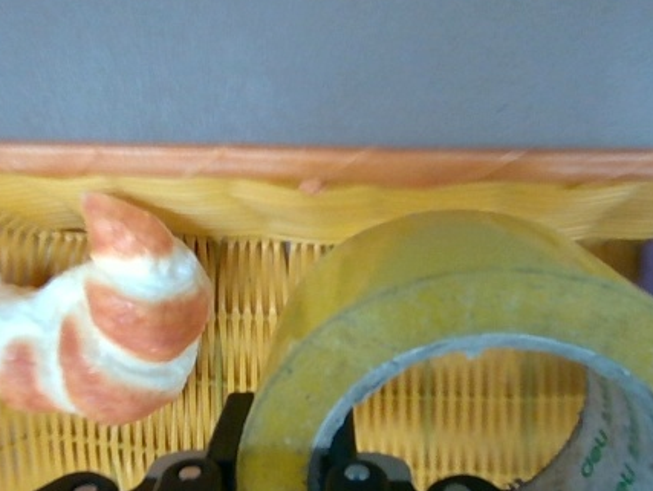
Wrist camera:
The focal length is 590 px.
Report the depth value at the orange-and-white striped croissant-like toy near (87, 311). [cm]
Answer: ~21.2 cm
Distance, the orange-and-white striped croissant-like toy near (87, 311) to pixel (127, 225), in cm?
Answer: ~3.5 cm
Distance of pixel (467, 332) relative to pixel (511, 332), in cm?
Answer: ~0.8 cm
